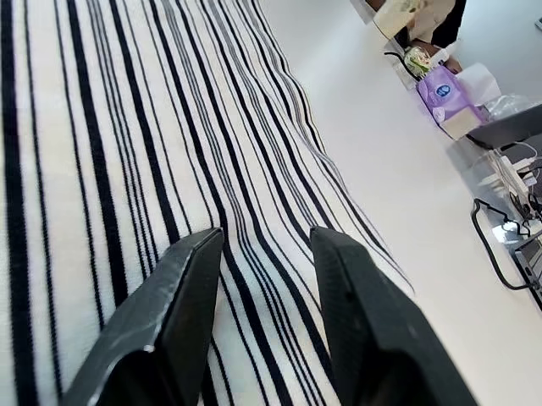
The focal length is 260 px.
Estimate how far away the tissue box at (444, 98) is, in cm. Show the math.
True span ≈ 15.1 cm
Opposite edges: (427, 74), (469, 132)
Span in the image = √((469 - 427)² + (132 - 74)²) = 72 px
Depth = focal length · true span / span in the image = 260 · 15.1 / 72 = 54.5 cm
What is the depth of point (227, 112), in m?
0.149
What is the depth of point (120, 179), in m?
0.094
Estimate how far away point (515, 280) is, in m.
0.322
